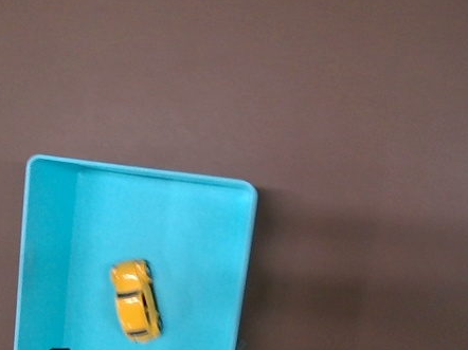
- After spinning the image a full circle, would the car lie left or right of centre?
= left
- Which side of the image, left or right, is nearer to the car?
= left
